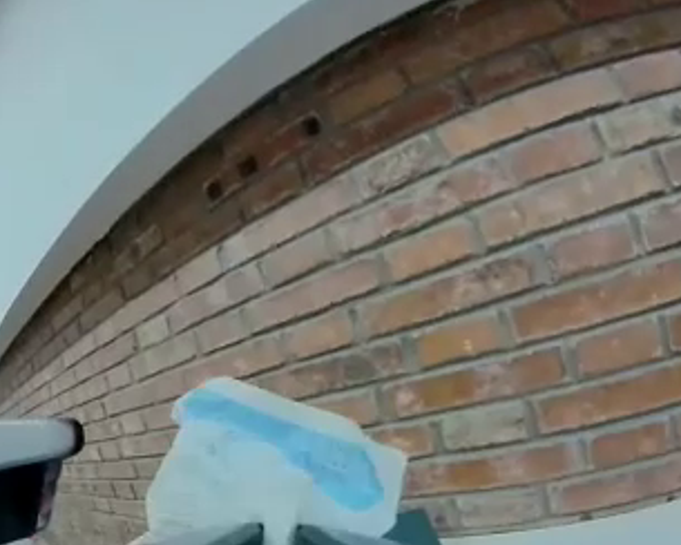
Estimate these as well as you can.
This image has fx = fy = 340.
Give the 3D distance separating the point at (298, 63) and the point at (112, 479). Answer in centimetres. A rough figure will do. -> Close to 106 centimetres.
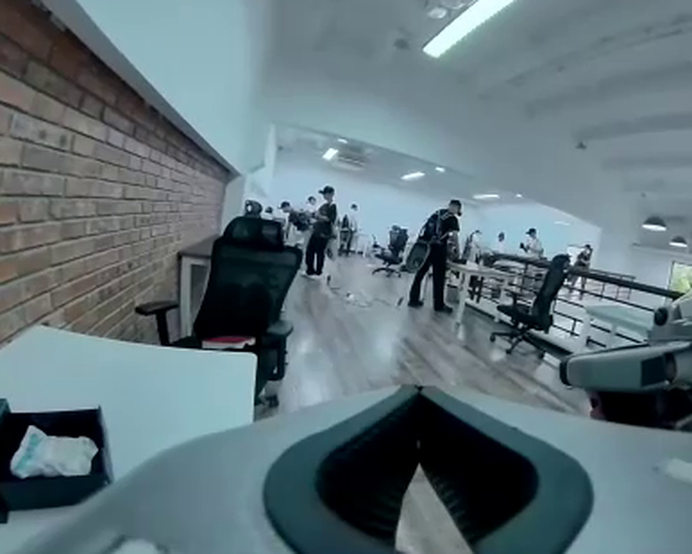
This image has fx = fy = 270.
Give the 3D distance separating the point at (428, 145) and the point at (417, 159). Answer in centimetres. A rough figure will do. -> Close to 24 centimetres.
